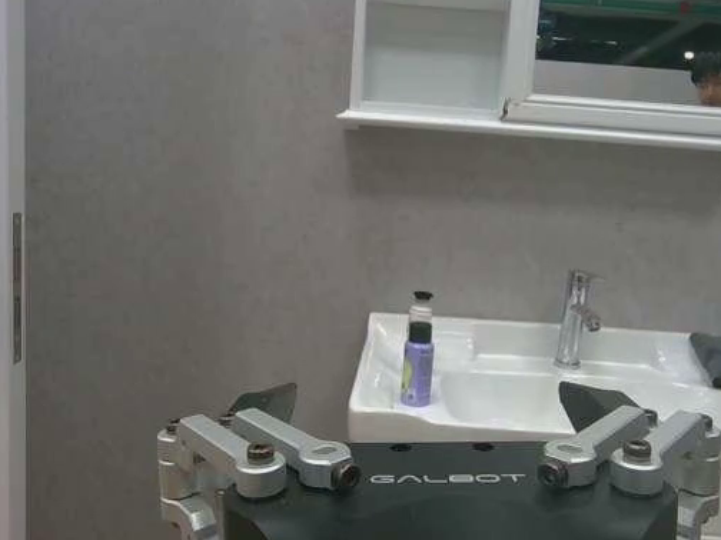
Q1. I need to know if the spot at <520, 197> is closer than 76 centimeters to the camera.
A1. no

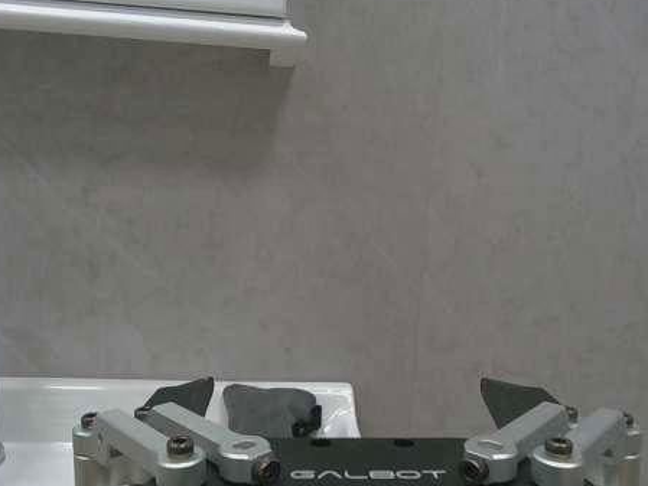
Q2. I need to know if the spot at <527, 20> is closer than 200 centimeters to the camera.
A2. yes

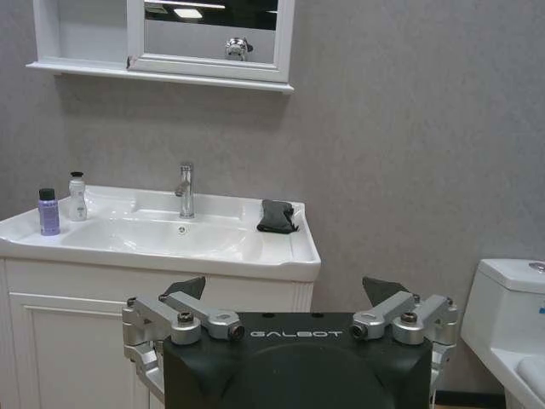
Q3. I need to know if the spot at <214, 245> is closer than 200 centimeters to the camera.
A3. yes

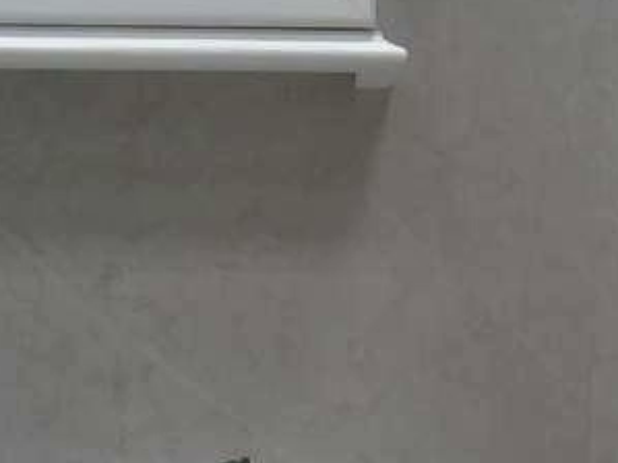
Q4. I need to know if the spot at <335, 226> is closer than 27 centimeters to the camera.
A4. no

